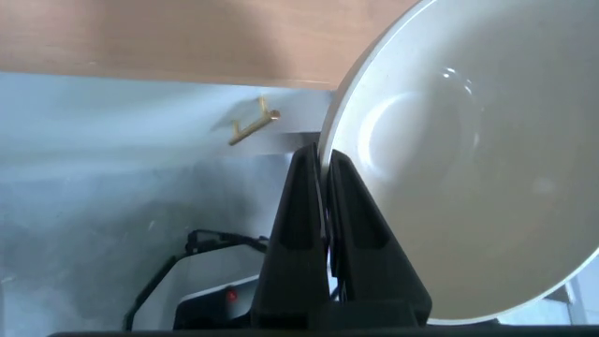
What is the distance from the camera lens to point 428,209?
0.193 m

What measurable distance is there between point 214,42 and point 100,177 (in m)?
0.775

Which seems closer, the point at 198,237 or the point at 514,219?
the point at 514,219

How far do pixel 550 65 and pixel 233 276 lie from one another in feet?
2.357

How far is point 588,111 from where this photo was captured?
160mm

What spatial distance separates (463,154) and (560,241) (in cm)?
6.9

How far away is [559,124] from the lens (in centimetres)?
16.9

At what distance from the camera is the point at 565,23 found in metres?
0.144

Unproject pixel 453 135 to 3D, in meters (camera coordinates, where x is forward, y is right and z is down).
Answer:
(0.186, 0.095, -0.023)

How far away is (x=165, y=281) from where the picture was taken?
2.191 feet

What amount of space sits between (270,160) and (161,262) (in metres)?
0.477

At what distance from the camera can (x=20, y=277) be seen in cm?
72.7

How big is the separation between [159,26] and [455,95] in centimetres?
19.4

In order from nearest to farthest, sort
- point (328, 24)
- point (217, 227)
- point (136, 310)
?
point (328, 24)
point (136, 310)
point (217, 227)

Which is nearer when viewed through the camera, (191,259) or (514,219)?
(514,219)

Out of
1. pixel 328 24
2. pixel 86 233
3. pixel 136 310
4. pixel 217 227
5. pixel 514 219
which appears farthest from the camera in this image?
pixel 217 227

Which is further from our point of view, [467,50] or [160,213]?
[160,213]

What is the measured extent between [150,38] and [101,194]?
77.3 centimetres

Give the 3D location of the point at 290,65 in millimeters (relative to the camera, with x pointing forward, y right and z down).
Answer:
(252, -7, -89)

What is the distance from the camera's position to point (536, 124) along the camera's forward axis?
17.5cm

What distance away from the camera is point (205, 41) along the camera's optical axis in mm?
218

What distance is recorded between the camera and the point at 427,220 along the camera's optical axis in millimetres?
192

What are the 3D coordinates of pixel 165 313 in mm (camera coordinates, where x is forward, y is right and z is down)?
(660, -292, 305)
